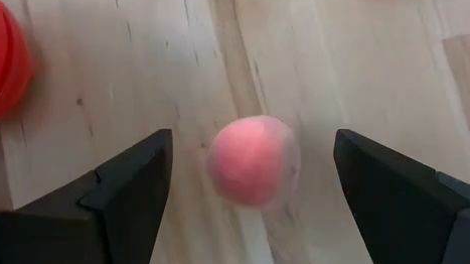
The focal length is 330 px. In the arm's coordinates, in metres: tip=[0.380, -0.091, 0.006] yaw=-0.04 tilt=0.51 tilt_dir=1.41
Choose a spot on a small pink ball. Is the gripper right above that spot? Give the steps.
Small pink ball: at (254, 160)
Going straight down, the gripper lands at: (260, 146)
Offset right in the picture ≈ -0.003 m
Offset up in the picture ≈ -0.005 m
Picture right, in the arm's axes = (cos(yaw), sin(yaw)) = (cos(-0.04), sin(-0.04)) = (0.999, -0.040)
Picture up, in the arm's axes = (-sin(yaw), cos(yaw)) = (0.040, 0.999)
Move = offset right × picture right + offset up × picture up = -0.003 × (0.999, -0.040) + (-0.005) × (0.040, 0.999) = (-0.003, -0.005) m
Target = tip + move = (0.380, -0.091) + (-0.003, -0.005) = (0.377, -0.096) m
Length of the move = √((-0.003)² + (-0.005)²) = 0.006 m
Lined up (within 0.02 m)? 0.006 < 0.02, so yes
